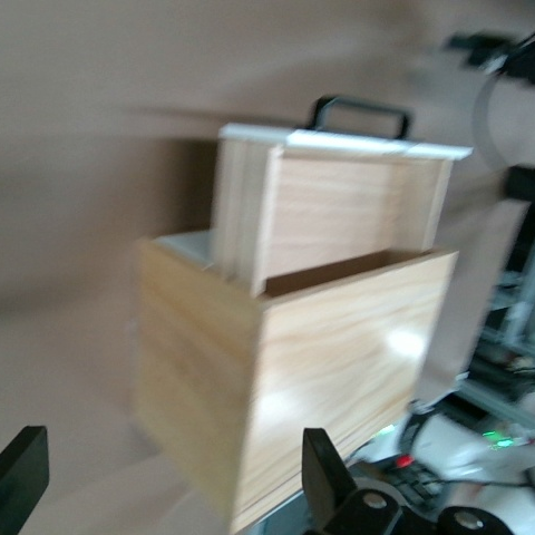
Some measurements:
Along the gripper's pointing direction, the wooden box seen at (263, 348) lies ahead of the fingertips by 0.16 meters.
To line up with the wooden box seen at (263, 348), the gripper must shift right.
